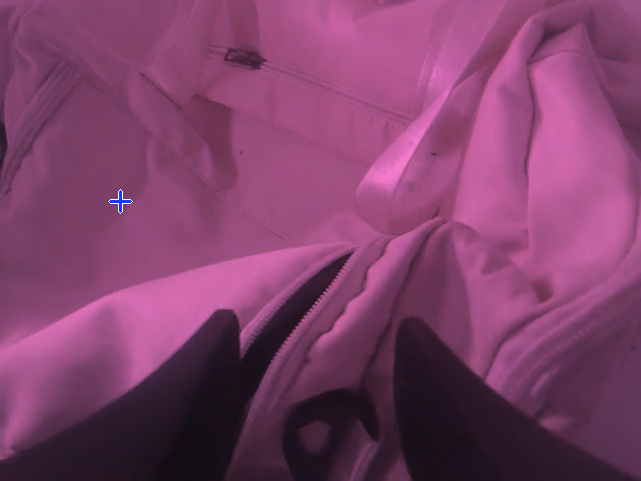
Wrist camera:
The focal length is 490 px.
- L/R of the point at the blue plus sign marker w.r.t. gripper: left
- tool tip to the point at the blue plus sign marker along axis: 25.9 centimeters
